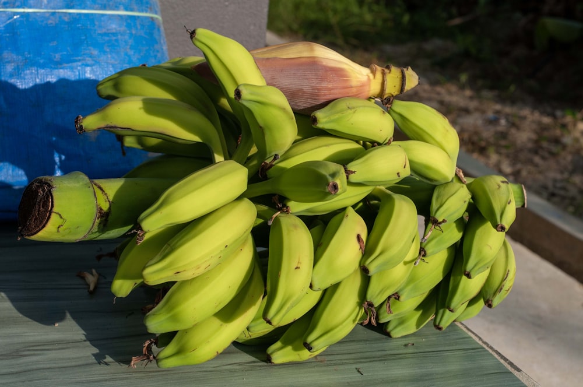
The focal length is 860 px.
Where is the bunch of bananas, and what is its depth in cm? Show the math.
Position in the image: (284, 203)
Edges: (36, 179), (505, 235)
Span in the image = sqrt((505 - 36)^2 + (235 - 179)^2) = 472 px
True span ≈ 53.0 cm
Distance = focal length * true span / span in the image = 860 * 53.0 / 472 = 96.6 cm
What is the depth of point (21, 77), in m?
1.26
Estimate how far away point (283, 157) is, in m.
0.96
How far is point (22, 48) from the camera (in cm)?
125.5
